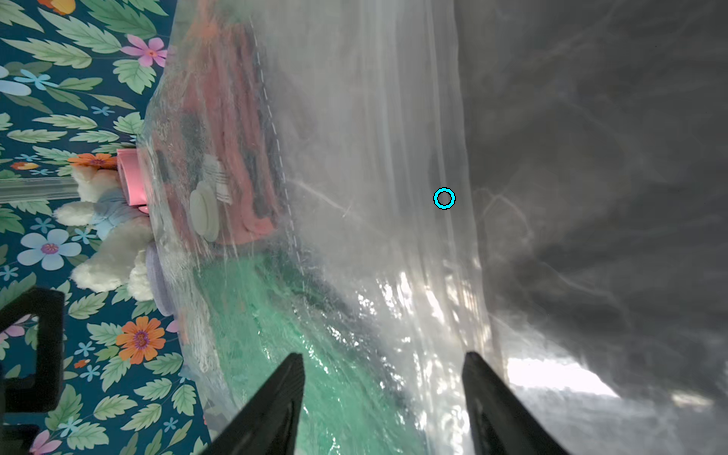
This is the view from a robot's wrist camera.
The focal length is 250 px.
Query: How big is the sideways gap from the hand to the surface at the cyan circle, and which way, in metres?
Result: Lining my fingers up with the surface at the cyan circle takes a sideways move of 0.032 m to the right.
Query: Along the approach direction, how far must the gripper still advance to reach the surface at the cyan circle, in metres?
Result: Along the tool axis, the surface at the cyan circle sits beyond the tool tip by 0.049 m.
